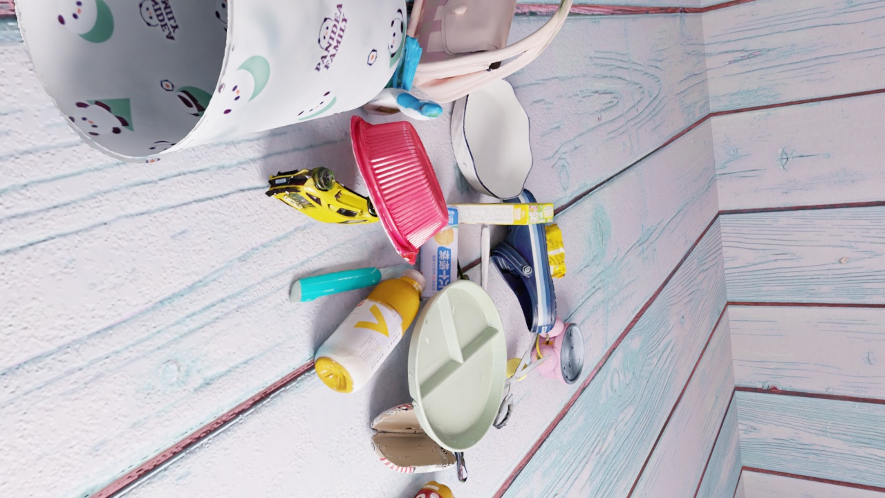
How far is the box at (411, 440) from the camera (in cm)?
84.2
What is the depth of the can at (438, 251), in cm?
90.5
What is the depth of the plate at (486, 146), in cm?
103.6
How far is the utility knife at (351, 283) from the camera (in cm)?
79.3
